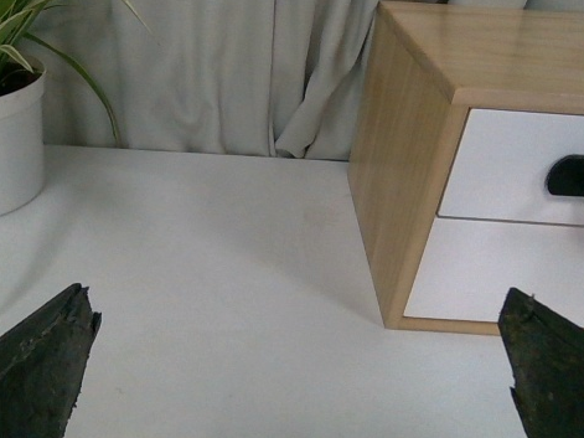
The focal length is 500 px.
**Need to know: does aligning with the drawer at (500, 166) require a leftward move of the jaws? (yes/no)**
no

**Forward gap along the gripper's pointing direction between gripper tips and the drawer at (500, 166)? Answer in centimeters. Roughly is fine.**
Around 21 cm to go.

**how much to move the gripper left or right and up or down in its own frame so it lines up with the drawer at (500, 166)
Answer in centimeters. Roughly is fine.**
The gripper should go 15 cm to the right and 6 cm down.

